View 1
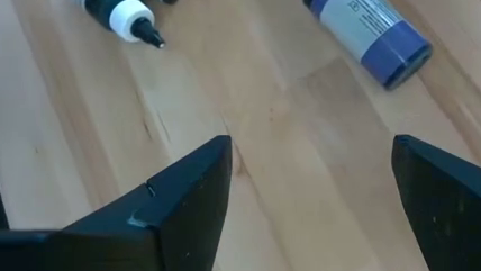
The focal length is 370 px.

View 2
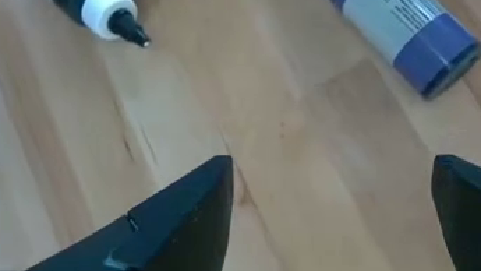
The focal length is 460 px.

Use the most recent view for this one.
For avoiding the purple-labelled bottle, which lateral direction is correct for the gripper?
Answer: Left
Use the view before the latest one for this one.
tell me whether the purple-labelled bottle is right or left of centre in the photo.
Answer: Right
